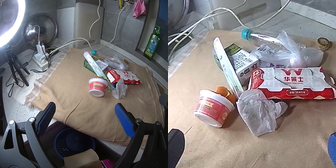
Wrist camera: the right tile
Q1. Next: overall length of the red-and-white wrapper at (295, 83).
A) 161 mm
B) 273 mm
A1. A

